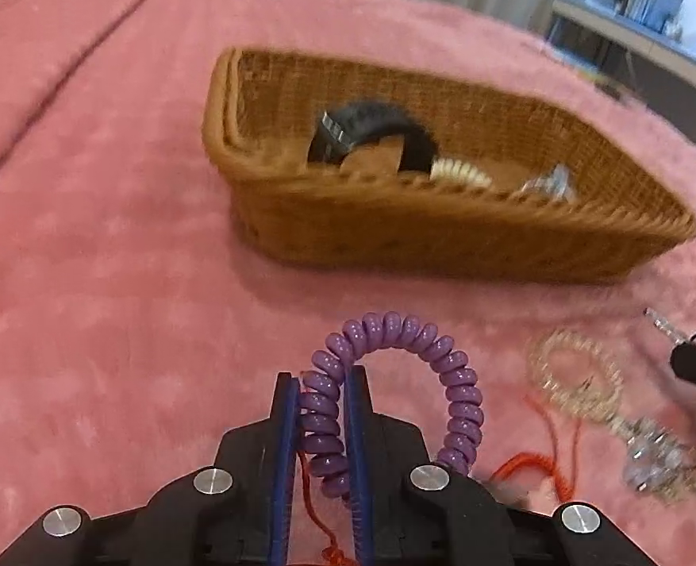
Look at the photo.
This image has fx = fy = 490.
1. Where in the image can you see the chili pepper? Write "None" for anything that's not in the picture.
None
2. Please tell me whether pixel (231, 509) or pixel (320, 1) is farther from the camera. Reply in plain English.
Between pixel (231, 509) and pixel (320, 1), the one lying at greater depth is pixel (320, 1).
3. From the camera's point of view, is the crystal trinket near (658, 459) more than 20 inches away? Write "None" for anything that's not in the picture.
Nope
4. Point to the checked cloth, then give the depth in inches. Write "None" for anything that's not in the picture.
None
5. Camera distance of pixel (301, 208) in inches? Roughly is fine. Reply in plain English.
Measured from the camera, pixel (301, 208) is 7 inches away.
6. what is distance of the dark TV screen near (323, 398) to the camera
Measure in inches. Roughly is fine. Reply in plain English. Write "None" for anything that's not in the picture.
None
